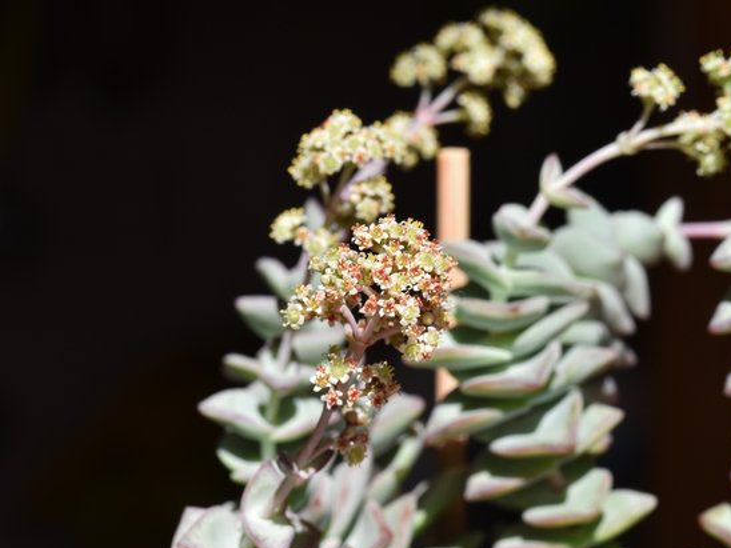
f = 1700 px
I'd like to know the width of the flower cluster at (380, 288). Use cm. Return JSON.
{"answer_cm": 3}
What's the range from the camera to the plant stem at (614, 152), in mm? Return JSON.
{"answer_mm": 365}
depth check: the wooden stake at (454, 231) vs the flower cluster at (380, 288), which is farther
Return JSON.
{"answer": "wooden stake"}
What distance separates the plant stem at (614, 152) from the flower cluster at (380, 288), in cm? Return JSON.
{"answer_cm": 8}
